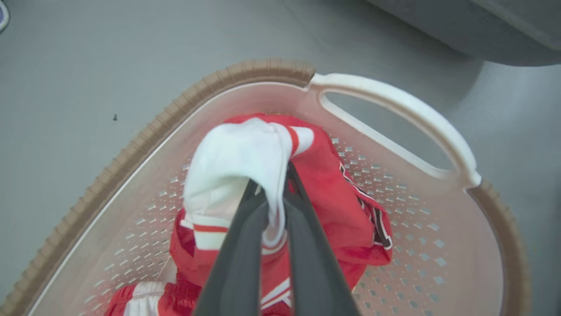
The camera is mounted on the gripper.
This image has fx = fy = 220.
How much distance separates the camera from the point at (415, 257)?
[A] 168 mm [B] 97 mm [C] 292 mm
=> [A]
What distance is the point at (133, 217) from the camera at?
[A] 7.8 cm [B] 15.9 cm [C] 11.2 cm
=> [B]
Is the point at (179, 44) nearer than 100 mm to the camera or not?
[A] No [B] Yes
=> [A]
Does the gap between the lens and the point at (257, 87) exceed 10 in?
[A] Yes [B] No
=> [B]
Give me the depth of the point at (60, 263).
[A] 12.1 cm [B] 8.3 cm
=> [A]
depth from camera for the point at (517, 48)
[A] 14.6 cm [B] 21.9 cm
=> [B]
